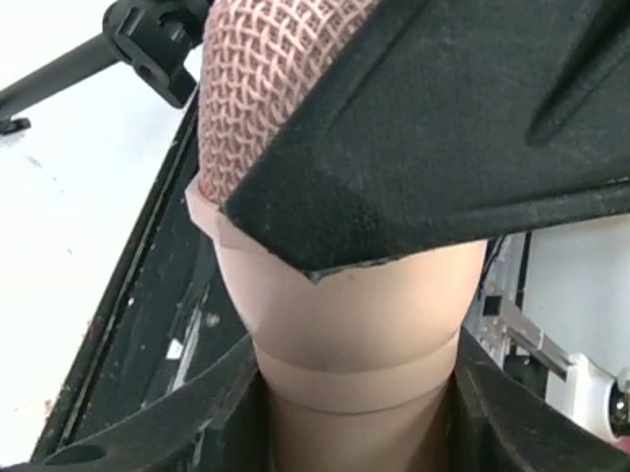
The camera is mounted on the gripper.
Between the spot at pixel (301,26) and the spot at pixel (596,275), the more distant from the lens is the spot at pixel (596,275).
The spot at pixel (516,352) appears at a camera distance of 98cm.
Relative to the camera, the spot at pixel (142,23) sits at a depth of 18cm.
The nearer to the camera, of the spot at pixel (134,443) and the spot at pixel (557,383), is the spot at pixel (134,443).
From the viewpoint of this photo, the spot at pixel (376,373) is 10cm away.
